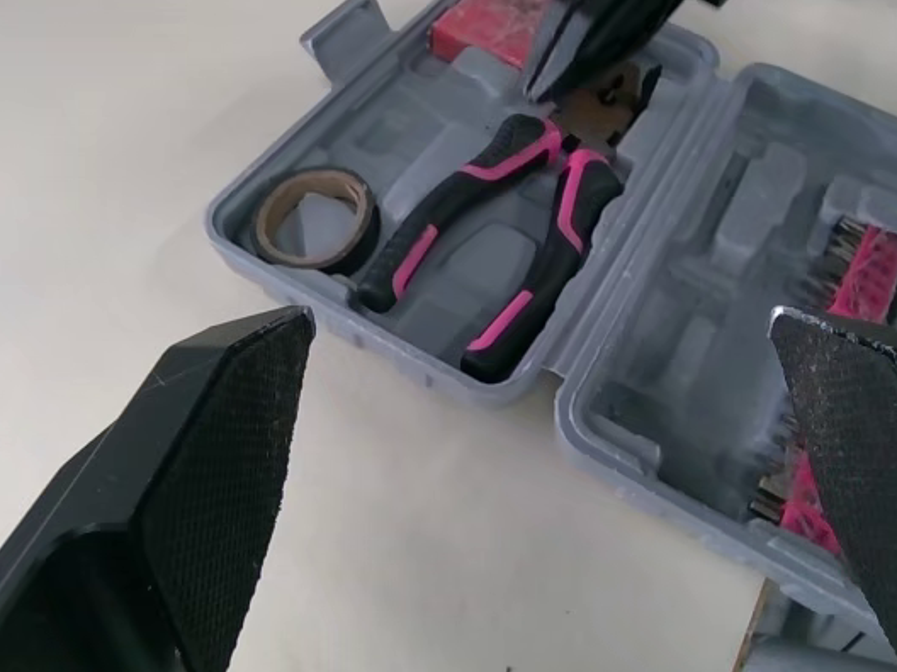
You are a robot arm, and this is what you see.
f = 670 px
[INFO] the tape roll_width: 41 millimeters.
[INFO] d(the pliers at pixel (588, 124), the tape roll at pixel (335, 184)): 102 millimeters.
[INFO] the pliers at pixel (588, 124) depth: 263 millimeters.
